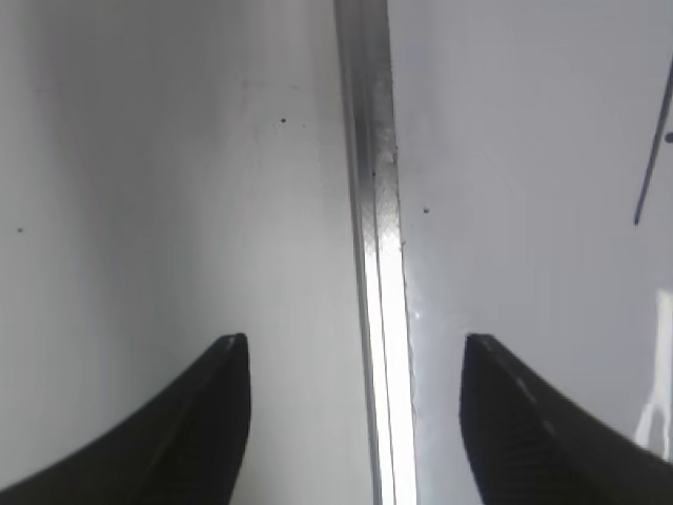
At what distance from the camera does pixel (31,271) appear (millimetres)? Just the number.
222
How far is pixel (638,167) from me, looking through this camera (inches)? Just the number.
9.0
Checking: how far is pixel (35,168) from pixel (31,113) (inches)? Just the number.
0.9
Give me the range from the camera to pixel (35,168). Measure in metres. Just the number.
0.215
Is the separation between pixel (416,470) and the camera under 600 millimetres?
yep
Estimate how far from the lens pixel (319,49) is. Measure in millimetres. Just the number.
214
